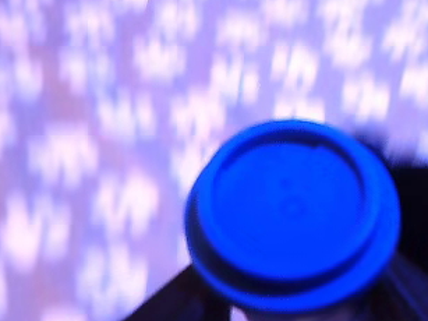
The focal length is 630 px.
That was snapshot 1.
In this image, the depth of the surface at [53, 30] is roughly 39.9 centimetres.
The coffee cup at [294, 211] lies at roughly 9.9 centimetres from the camera.
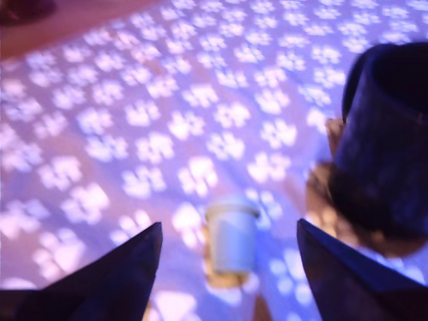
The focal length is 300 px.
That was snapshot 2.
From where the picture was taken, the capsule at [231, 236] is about 17.6 centimetres away.
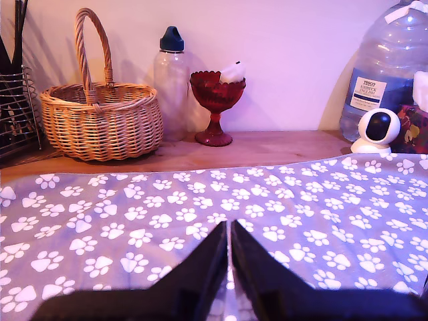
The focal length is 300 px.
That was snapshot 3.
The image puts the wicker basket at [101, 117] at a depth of 45.1 centimetres.
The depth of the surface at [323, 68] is 63.9 centimetres.
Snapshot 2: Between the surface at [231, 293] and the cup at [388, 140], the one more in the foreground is the cup at [388, 140].
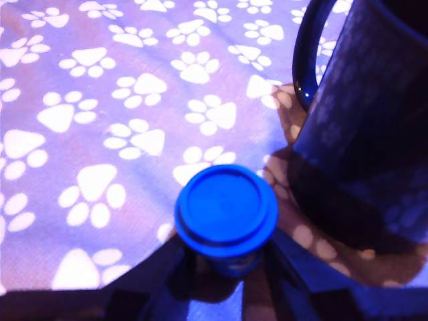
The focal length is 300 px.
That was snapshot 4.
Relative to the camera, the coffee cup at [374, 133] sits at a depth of 9.8 centimetres.
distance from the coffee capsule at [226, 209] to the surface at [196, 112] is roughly 10.0 centimetres
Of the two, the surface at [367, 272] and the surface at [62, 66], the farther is the surface at [62, 66].
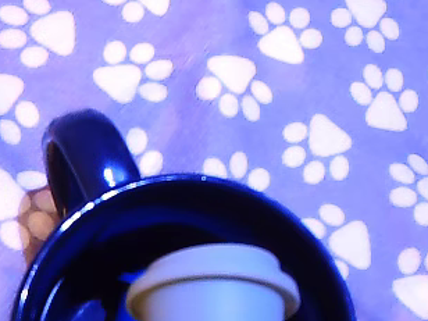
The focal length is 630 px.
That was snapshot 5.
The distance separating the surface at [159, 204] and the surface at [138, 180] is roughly 1.7 centimetres.
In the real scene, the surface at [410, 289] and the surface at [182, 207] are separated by 13.3 centimetres, point to point.
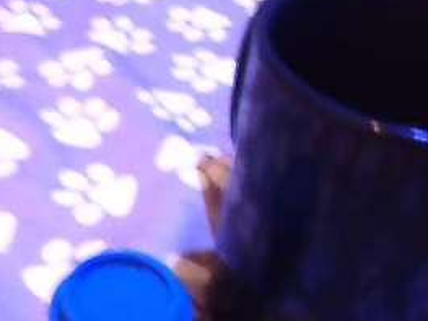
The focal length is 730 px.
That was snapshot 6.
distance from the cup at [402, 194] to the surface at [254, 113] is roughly 4.2 centimetres
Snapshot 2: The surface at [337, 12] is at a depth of 40.7 centimetres.
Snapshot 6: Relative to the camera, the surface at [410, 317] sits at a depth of 18.7 centimetres.
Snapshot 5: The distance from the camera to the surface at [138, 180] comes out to 15.2 centimetres.
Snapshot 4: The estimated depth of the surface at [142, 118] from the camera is 17.8 centimetres.
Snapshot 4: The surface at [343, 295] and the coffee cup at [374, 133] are 6.1 centimetres apart.
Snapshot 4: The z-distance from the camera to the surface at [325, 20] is 15.9 centimetres.
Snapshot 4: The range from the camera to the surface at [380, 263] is 13.7 centimetres.
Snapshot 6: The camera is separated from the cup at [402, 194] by 16.4 centimetres.
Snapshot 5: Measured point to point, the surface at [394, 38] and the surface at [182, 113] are 11.2 centimetres apart.
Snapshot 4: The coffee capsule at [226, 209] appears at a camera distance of 9.6 centimetres.
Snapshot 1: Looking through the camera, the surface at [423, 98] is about 38.9 centimetres away.
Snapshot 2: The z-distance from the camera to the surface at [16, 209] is 22.7 centimetres.
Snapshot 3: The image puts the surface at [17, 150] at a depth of 50.9 centimetres.
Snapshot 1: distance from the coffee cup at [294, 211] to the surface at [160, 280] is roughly 21.3 centimetres
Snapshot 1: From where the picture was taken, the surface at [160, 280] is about 30.4 centimetres away.
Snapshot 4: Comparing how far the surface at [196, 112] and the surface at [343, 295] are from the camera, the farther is the surface at [196, 112].
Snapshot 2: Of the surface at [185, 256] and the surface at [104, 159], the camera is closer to the surface at [185, 256].
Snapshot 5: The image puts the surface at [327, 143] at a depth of 27.8 centimetres.
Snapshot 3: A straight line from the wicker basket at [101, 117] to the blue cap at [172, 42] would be 18.3 centimetres long.
